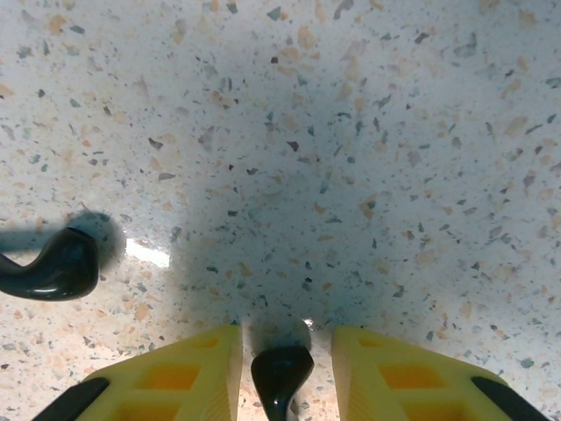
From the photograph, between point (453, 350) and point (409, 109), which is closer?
point (409, 109)

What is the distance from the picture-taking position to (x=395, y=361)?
70 millimetres

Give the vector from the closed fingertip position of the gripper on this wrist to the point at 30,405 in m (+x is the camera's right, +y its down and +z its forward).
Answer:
(-0.075, 0.022, 0.007)

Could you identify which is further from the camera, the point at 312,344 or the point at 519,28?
the point at 312,344

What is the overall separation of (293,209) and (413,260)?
0.033 meters

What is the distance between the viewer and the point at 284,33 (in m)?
0.070

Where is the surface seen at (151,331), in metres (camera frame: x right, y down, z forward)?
(-0.035, 0.032, 0.092)

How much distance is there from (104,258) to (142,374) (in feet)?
0.107

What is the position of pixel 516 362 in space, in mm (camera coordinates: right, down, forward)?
(67, 42, 97)

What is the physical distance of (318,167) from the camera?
7.9 cm

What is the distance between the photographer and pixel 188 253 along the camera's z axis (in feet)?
0.280

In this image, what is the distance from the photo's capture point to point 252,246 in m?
0.085

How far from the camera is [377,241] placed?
3.34 inches

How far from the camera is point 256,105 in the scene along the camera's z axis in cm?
7.5

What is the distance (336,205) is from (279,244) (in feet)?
0.055

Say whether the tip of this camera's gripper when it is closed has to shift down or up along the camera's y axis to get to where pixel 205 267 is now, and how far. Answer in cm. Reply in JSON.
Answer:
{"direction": "up", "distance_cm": 2.1}

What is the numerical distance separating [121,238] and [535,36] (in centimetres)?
10.2

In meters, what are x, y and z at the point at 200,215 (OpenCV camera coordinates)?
(-0.019, 0.000, 0.082)

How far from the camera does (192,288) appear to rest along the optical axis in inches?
3.48

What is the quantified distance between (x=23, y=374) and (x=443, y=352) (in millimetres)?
119

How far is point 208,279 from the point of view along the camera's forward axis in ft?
0.287

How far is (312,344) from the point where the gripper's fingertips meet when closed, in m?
0.007

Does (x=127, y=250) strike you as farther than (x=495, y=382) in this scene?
Yes

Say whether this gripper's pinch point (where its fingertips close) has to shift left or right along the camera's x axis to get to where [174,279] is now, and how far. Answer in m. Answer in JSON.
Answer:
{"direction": "left", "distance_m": 0.029}

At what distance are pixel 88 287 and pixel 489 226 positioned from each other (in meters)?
0.097
